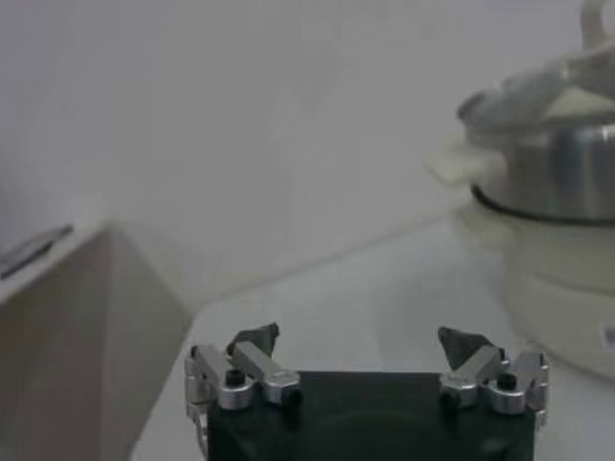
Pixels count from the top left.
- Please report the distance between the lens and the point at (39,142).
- roughly 654 millimetres
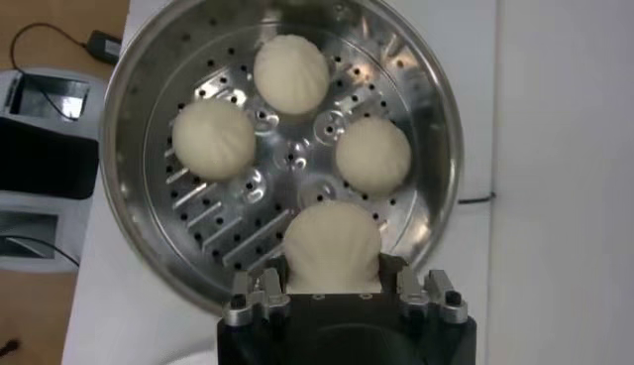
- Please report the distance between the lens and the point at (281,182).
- roughly 332 millimetres
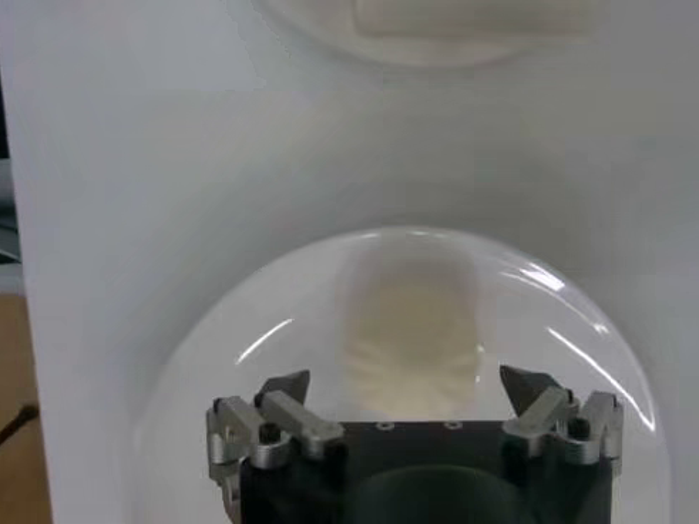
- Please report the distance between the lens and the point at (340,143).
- roughly 284 millimetres
